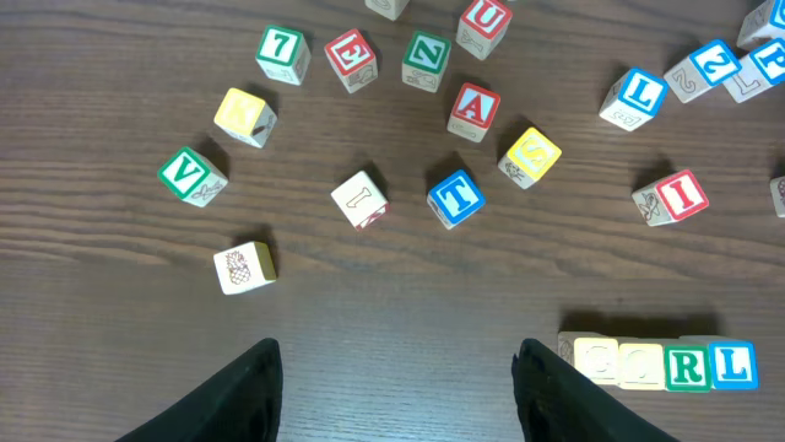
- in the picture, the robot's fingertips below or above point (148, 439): above
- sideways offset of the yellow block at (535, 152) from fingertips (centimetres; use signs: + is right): 10.2
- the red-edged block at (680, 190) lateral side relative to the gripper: right
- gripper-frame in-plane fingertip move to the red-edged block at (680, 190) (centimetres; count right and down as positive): [20.5, 3.3]
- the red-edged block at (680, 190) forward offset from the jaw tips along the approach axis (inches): 7.6
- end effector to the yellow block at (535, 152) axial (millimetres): 210
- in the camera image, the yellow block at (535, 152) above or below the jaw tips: above
